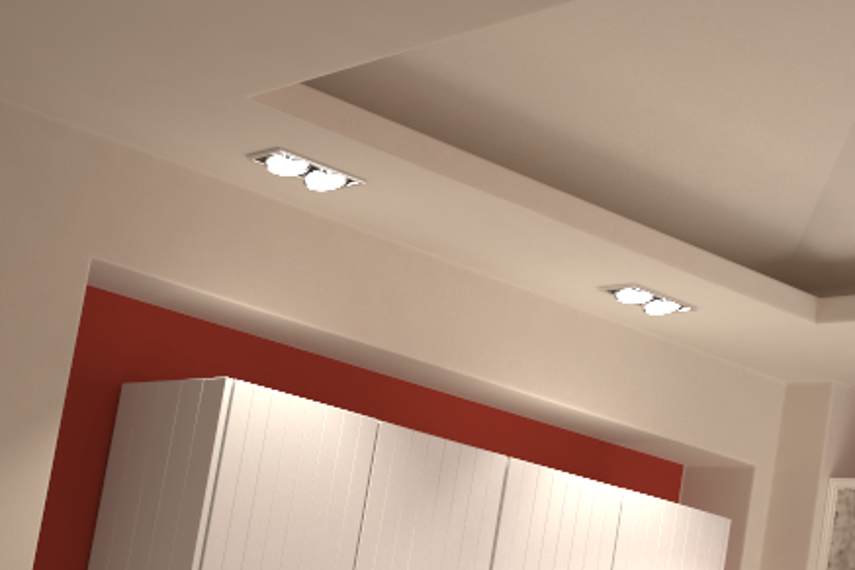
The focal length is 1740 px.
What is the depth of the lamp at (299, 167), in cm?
580.2
